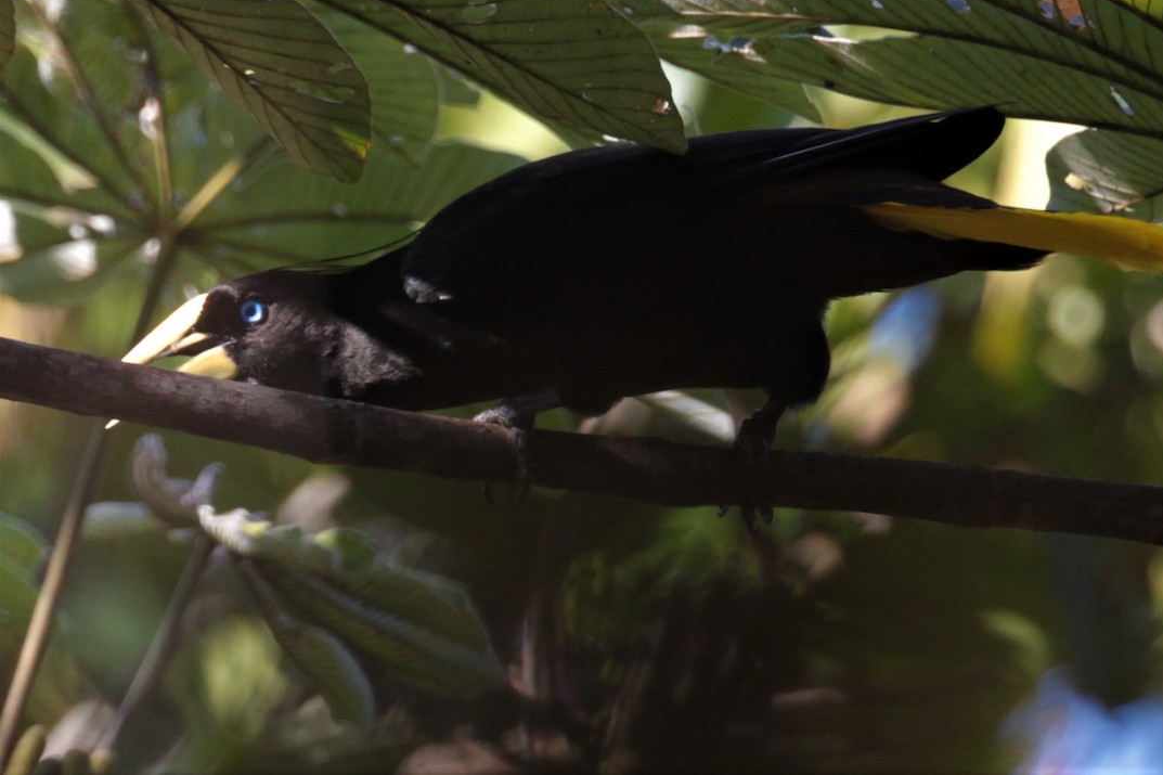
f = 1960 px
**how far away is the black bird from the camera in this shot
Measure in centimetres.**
74.0 cm.

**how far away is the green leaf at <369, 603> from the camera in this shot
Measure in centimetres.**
67.4 cm.

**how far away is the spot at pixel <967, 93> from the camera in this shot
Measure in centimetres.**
67.9 cm.

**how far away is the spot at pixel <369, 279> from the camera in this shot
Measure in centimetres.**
77.4 cm.

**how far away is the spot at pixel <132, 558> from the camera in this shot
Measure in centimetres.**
70.3 cm.

